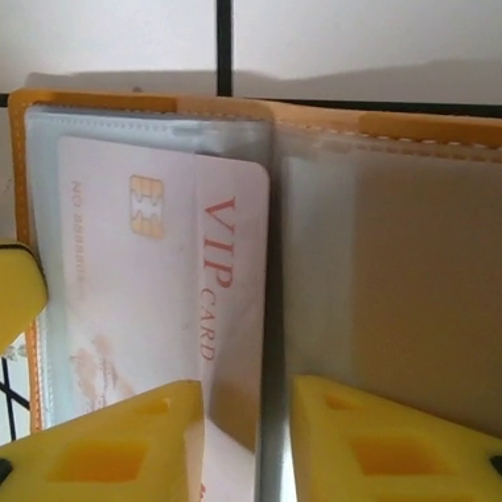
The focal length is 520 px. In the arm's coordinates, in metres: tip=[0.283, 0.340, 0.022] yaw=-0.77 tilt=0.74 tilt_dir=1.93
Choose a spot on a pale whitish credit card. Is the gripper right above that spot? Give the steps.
Pale whitish credit card: at (161, 274)
Spot straight below the gripper: (249, 405)
Error right in the image ≈ -0.020 m
Error up in the image ≈ 0.021 m
Image right, in the arm's axes = (cos(yaw), sin(yaw)) = (cos(-0.77), sin(-0.77)) = (0.718, -0.696)
Image up, in the arm's axes = (-sin(yaw), cos(yaw)) = (0.696, 0.718)
Move = error right · image right + error up · image up = -0.020 · (0.718, -0.696) + 0.021 · (0.696, 0.718) = (0.000, 0.029) m
Goal = tip + move = (0.283, 0.340) + (0.000, 0.029) = (0.283, 0.369) m
Distance to move = √(0.000² + 0.029²) = 0.029 m
Lined up (within 0.02 m)? 0.029 ≥ 0.02, so no
